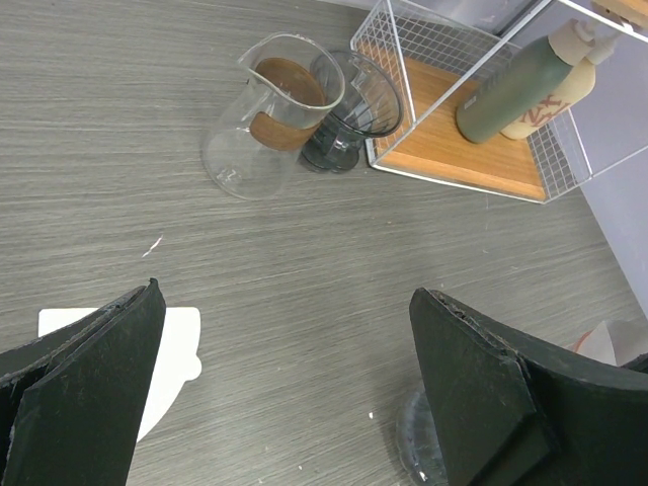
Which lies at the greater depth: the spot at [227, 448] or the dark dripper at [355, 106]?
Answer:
The dark dripper at [355, 106]
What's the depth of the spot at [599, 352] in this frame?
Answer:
26.8 centimetres
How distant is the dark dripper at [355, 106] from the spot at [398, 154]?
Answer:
8.2 centimetres
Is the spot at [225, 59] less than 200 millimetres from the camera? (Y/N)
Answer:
N
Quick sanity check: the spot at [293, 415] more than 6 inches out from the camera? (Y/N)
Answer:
Y
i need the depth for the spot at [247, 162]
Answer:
39.2 centimetres
